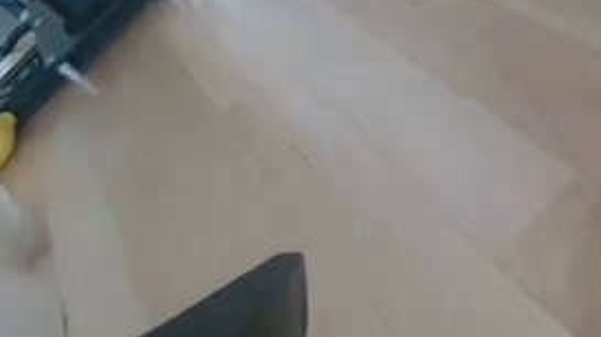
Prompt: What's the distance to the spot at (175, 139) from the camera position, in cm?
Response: Roughly 48.8 cm

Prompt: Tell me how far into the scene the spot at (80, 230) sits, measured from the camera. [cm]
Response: Roughly 50.1 cm

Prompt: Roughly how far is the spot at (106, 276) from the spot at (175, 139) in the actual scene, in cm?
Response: Roughly 9.8 cm

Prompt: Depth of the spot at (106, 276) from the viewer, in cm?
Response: Roughly 44.2 cm

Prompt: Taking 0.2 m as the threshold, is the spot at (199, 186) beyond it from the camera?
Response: Yes

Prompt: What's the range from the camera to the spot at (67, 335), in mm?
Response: Roughly 433 mm

